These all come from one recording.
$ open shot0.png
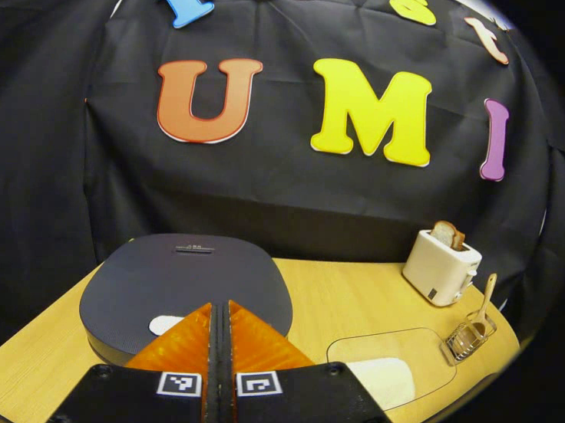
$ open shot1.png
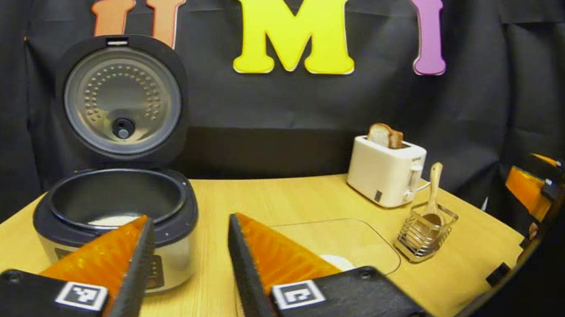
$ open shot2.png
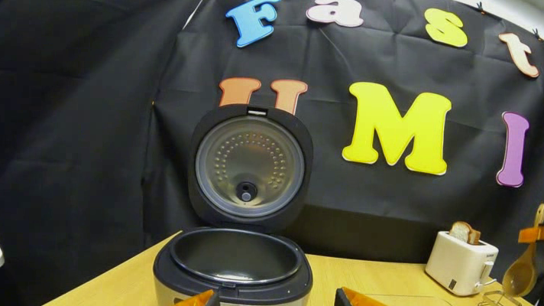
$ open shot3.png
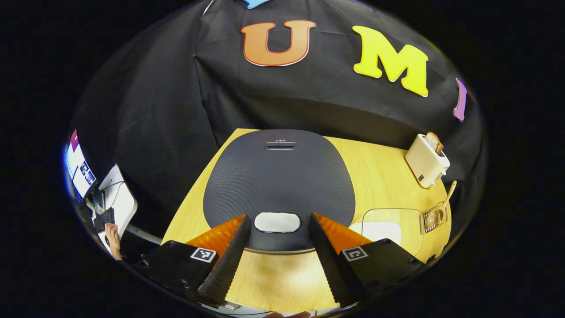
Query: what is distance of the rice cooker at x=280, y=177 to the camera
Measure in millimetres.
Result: About 200 millimetres
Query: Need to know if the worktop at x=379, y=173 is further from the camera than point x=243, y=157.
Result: Yes
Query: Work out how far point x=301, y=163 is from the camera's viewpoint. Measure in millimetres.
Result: About 217 millimetres
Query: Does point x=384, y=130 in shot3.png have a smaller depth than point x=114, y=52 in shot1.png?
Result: No
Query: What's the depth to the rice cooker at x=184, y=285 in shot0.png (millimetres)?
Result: About 201 millimetres
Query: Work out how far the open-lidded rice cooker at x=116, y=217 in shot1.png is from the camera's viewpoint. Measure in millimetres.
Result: About 380 millimetres
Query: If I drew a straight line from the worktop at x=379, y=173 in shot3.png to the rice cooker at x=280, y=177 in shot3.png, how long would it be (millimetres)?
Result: About 427 millimetres
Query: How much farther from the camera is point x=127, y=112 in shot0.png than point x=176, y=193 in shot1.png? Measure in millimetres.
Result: 197 millimetres
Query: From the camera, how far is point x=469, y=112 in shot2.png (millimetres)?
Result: About 582 millimetres
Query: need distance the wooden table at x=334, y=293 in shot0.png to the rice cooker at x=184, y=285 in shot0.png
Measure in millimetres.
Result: About 428 millimetres
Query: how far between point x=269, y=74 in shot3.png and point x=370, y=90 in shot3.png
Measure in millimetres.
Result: About 390 millimetres
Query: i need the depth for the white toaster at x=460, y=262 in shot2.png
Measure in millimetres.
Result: About 408 millimetres
